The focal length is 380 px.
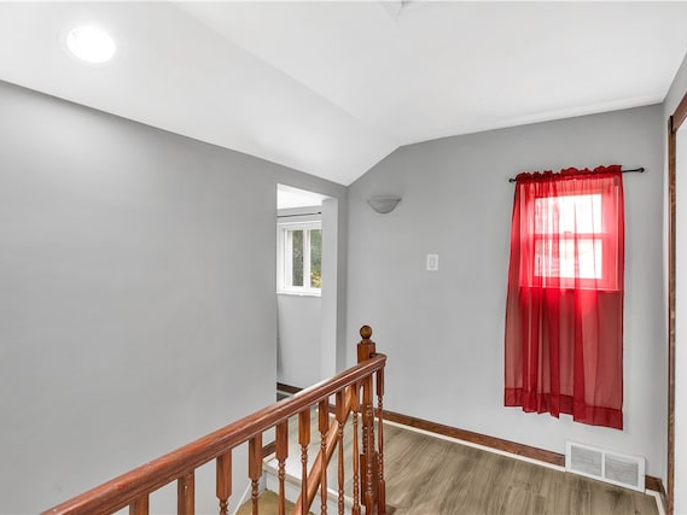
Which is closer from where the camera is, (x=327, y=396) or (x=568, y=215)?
(x=327, y=396)

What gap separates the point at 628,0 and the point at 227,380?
2.77m

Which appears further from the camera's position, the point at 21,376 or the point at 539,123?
the point at 539,123

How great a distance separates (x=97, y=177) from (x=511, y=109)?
8.09 ft

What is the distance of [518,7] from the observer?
5.01 ft

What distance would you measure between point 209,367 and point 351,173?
6.58 ft

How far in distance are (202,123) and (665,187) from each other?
107 inches

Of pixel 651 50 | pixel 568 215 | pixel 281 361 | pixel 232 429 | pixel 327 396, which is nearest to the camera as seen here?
pixel 232 429

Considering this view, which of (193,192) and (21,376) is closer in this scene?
(21,376)

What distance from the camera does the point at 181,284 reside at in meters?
2.16

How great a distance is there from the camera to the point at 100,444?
1.79m

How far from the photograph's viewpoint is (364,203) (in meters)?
3.49

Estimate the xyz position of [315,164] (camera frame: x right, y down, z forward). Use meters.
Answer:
(-0.22, -0.74, 3.01)

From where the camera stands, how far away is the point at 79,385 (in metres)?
1.71

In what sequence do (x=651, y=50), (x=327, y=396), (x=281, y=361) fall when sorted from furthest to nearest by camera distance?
(x=281, y=361) > (x=651, y=50) > (x=327, y=396)

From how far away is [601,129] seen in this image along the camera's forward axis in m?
2.49

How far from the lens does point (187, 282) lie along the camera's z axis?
2189 millimetres

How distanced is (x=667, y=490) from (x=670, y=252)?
4.35 feet

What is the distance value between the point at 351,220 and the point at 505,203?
1.35 m

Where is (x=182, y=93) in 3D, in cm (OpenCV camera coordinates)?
(-81, -82, 188)

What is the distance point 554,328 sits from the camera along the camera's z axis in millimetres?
2560

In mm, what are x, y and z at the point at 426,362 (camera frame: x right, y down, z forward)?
(688, 869, 3115)

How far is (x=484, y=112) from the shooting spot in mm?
2565
